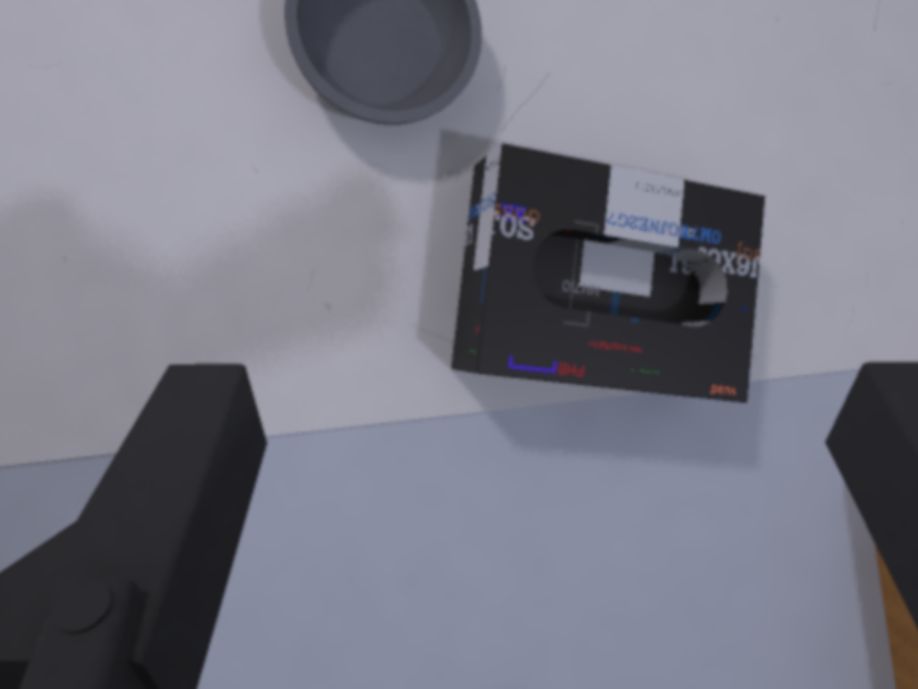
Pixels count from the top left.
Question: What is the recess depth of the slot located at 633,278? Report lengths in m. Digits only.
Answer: 0.012

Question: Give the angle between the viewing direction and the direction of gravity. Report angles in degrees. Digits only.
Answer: 15

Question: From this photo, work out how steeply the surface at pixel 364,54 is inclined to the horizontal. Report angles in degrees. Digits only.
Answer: 0

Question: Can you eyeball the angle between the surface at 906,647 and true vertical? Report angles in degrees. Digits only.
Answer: 0

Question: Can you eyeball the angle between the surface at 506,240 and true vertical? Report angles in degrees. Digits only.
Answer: 90

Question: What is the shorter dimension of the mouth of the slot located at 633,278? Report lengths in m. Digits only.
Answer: 0.021

